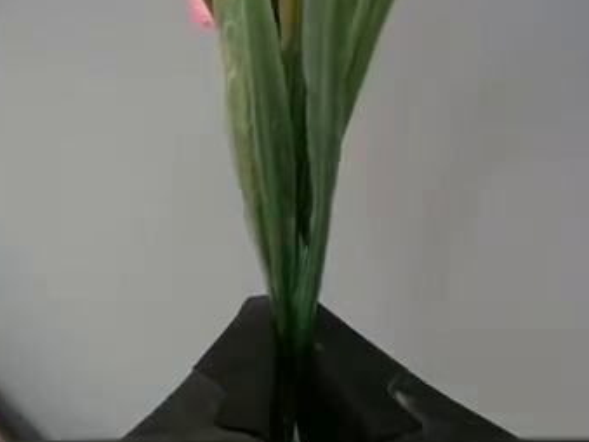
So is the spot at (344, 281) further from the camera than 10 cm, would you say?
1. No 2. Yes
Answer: 2
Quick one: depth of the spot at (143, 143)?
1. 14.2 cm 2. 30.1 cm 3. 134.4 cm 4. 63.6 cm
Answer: 2
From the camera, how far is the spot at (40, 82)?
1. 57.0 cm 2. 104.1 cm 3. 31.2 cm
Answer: 3
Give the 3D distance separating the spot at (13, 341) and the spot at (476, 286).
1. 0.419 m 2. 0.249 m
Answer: 2
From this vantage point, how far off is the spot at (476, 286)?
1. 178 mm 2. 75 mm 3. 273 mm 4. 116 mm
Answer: 3
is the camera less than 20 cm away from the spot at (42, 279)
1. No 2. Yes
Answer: 1
